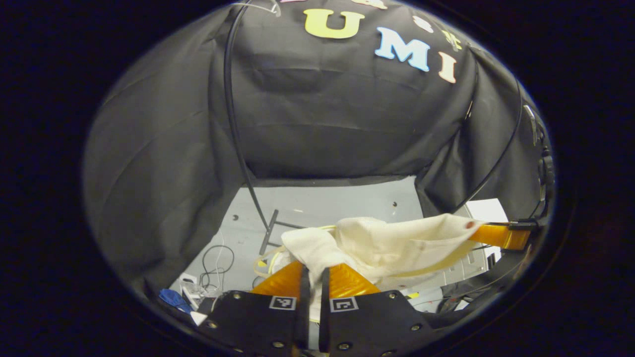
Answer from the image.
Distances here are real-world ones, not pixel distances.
Pixel (215, 146) and pixel (393, 202) are 127.6 cm apart.
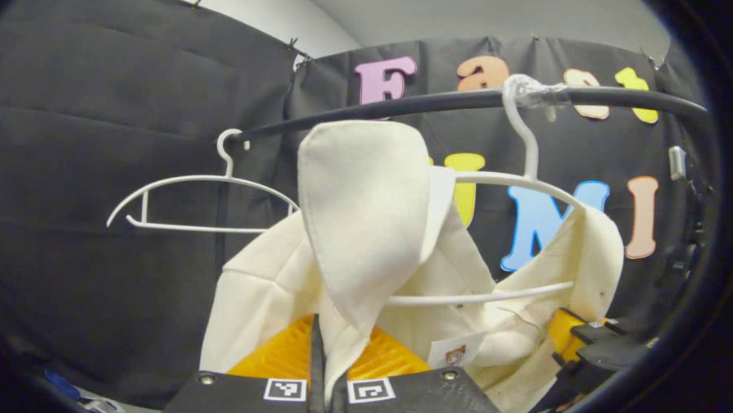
Pixel (326, 349) and the cream garment at pixel (367, 229) are 7.1 cm apart.
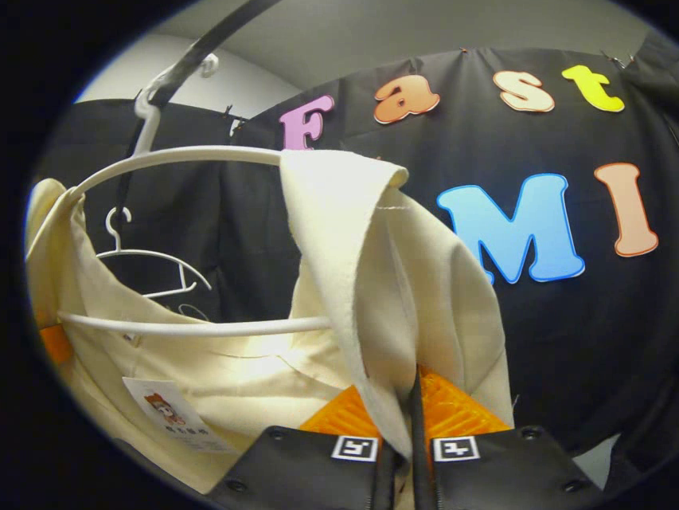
Pixel (580, 311) and pixel (509, 221) are 32.9 cm apart.
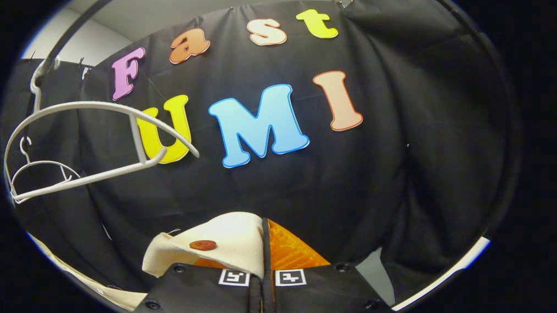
Pixel (258, 56) and pixel (195, 191) are 71.4 cm apart.
